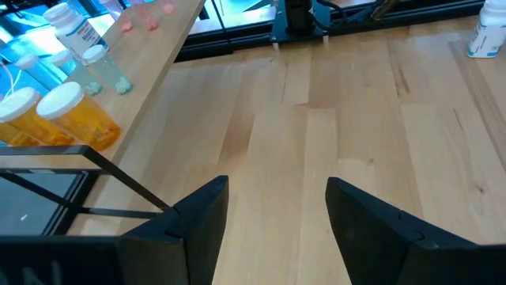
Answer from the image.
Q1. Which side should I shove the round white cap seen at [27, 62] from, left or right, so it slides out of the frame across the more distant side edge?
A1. Left

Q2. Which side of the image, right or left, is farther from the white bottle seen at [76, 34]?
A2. Right

